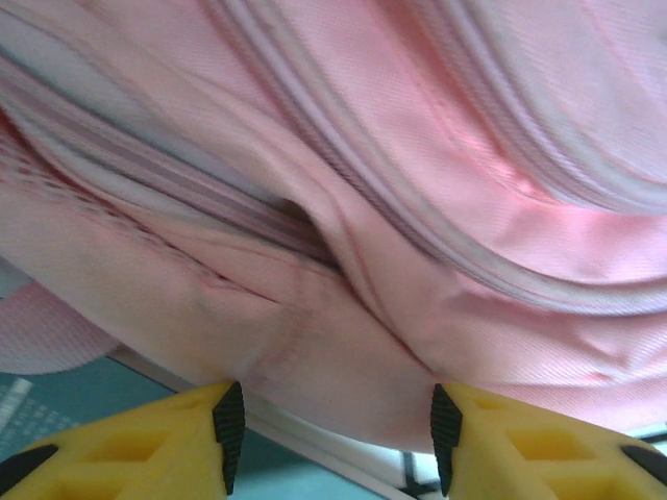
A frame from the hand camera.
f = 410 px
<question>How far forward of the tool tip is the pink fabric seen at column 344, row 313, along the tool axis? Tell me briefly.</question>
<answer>About 0.013 meters, forward only.</answer>
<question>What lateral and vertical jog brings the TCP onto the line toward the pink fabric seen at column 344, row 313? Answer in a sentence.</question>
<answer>I'd say 0.002 meters right and 0.016 meters up.</answer>
